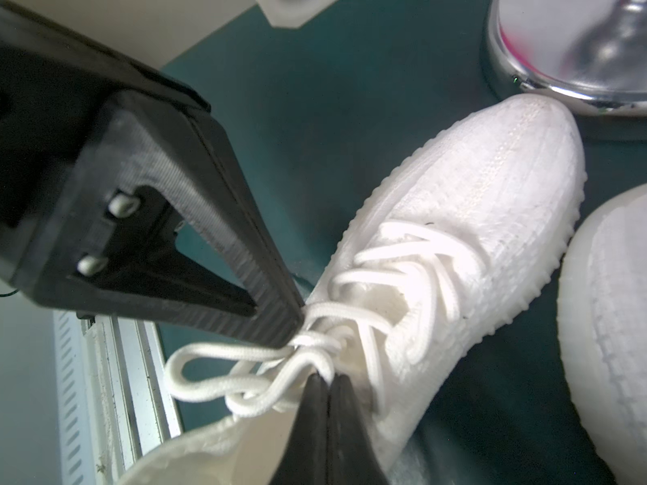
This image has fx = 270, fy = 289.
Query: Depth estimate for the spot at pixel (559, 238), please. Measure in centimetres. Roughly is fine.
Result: approximately 12 centimetres
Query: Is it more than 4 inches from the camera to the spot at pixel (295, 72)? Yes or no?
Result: yes
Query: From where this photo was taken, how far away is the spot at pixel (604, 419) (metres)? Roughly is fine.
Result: approximately 0.10 metres
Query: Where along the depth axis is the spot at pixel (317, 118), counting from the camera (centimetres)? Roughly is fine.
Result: approximately 24 centimetres
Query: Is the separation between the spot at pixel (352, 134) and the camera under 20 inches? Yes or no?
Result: yes
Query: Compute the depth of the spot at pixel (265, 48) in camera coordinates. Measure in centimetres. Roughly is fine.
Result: approximately 30 centimetres
